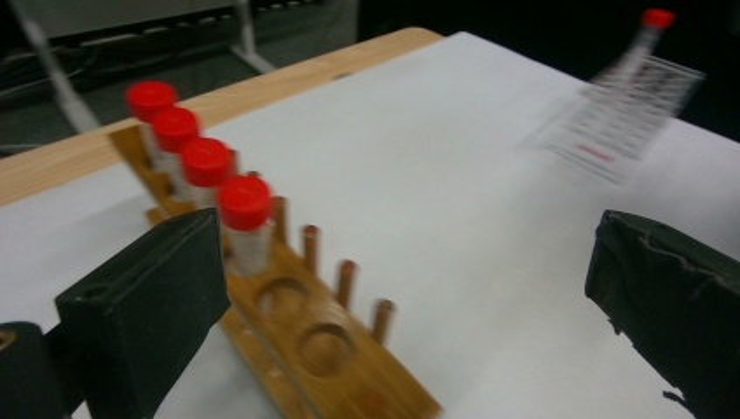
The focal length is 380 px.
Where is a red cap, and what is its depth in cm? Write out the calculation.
Location: (245, 196)
Edges: (219, 202), (271, 202)
Span in pixels = 271 − 219 = 52 px
True span ≈ 1.9 cm
Distance = focal length × true span / span in pixels = 380 × 1.9 / 52 = 13.9 cm
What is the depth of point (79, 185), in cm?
31.6
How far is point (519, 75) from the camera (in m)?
0.541
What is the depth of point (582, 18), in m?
0.974
